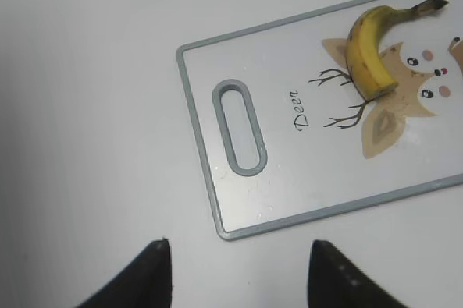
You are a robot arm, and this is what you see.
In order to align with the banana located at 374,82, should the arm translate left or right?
right
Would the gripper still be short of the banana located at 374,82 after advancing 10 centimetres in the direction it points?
yes
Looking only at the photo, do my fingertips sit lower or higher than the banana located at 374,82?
lower
